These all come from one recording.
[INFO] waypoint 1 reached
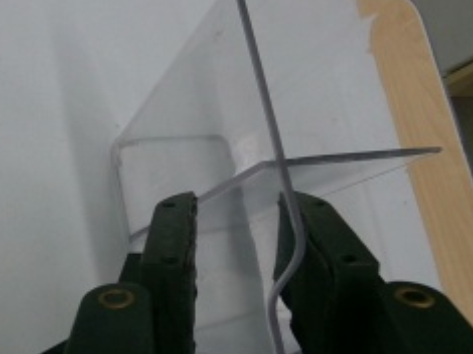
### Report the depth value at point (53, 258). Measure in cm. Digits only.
15.2

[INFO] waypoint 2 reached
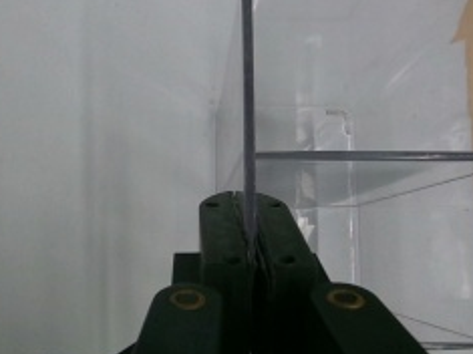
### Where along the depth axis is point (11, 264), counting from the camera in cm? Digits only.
14.1

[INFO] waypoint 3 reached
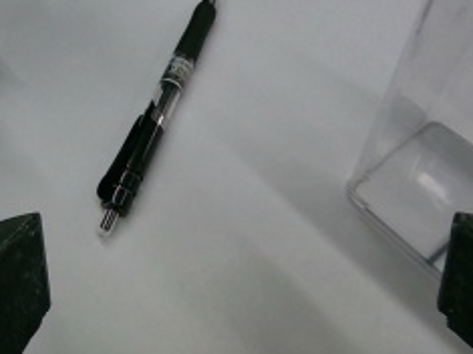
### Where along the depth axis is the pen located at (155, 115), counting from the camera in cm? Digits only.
19.3

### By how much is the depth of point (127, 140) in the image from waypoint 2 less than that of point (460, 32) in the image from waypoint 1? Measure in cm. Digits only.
112.9

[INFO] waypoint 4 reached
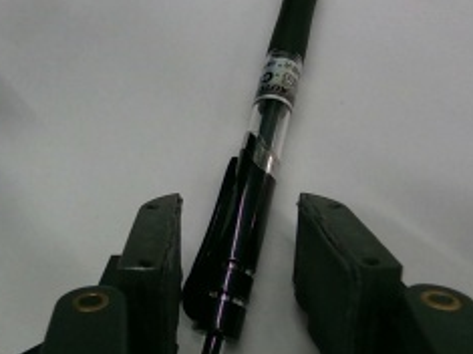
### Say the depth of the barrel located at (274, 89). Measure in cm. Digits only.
13.1

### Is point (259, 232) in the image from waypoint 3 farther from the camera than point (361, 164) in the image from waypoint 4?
Yes.

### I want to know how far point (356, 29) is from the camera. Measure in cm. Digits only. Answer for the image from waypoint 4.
15.3

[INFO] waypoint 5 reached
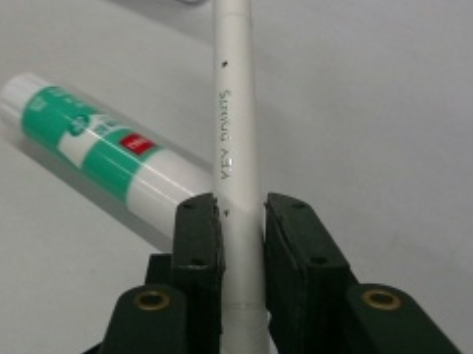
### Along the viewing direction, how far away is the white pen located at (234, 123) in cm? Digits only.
10.0

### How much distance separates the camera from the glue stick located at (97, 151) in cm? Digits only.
14.8

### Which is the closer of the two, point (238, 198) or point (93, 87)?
point (238, 198)

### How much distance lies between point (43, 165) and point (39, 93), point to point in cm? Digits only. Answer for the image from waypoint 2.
2.7

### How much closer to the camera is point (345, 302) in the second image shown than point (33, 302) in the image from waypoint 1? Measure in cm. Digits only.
7.4

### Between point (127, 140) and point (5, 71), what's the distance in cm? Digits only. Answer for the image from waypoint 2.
4.9

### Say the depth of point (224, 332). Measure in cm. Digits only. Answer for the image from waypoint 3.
15.1

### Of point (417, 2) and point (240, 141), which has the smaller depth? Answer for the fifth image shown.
point (240, 141)

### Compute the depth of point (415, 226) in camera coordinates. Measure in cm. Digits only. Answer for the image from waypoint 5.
15.8

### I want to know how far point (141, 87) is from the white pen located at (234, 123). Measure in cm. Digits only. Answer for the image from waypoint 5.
10.8

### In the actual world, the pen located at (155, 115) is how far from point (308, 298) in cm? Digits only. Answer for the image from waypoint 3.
10.0

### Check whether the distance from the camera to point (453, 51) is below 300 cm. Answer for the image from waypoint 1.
Yes.

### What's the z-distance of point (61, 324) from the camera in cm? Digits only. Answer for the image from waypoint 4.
5.8

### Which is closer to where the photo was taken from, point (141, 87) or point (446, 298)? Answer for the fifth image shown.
point (446, 298)

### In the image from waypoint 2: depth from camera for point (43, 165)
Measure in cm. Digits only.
15.1

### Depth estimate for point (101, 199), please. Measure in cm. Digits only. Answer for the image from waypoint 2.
16.0

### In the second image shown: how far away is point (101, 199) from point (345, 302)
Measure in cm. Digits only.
11.3

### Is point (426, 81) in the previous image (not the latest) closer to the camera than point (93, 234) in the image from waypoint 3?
Yes.

